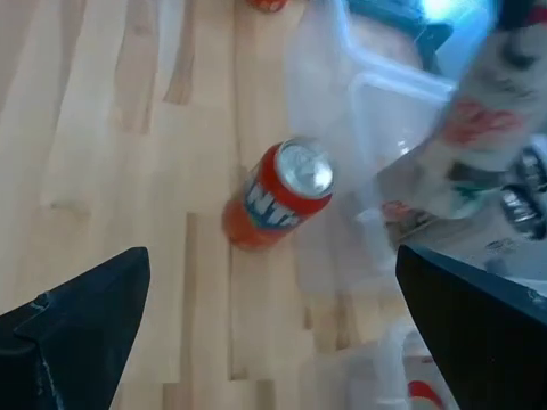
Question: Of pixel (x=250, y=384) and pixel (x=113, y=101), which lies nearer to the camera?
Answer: pixel (x=250, y=384)

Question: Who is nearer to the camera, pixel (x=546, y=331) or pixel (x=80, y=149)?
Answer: pixel (x=546, y=331)

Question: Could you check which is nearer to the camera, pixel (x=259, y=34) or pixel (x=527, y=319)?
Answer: pixel (x=527, y=319)

